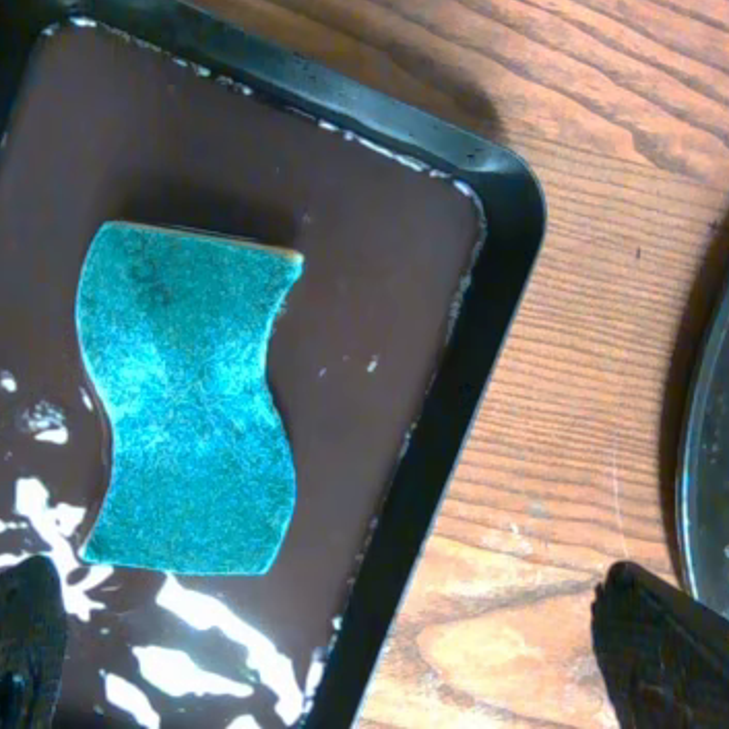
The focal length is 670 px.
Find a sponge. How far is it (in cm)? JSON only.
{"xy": [182, 288], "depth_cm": 22.1}
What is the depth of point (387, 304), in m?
0.263
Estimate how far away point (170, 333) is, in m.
0.221
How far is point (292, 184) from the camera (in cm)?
24.9
